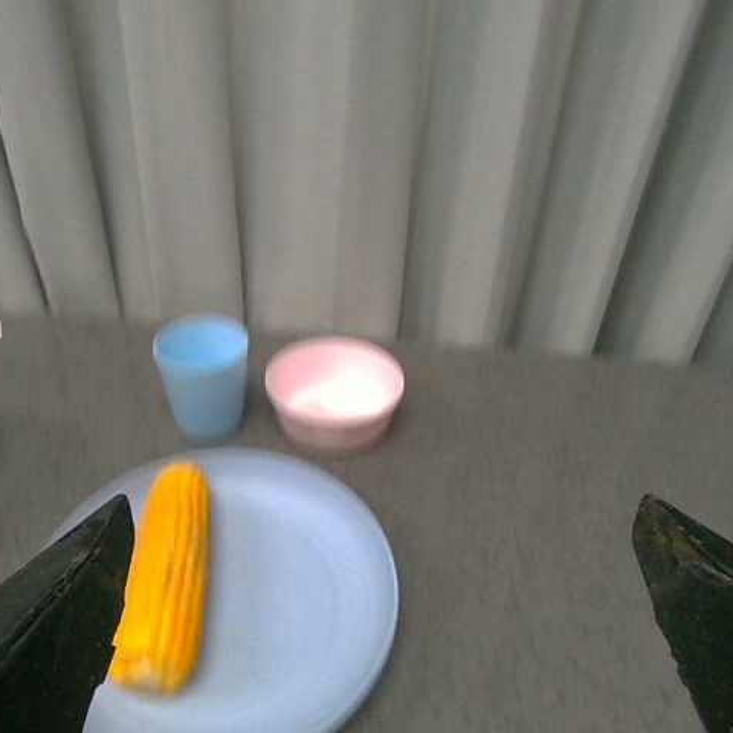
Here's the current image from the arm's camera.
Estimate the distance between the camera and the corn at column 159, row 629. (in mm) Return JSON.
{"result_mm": 322}
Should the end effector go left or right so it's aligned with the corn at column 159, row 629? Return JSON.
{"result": "left"}
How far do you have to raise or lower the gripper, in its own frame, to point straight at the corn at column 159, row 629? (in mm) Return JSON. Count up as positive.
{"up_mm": -210}
